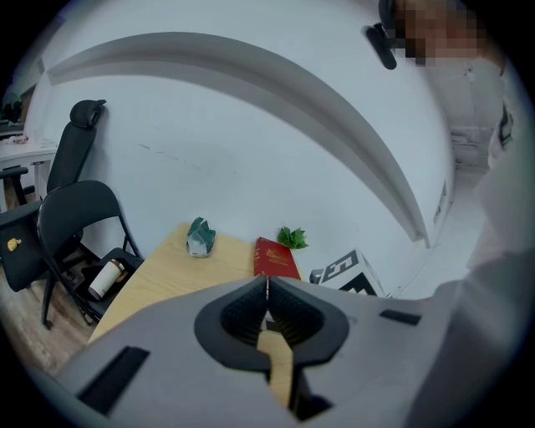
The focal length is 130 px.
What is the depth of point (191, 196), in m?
0.519
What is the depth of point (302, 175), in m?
0.577
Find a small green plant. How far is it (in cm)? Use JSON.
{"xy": [292, 240], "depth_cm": 64.8}
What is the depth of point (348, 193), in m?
0.659
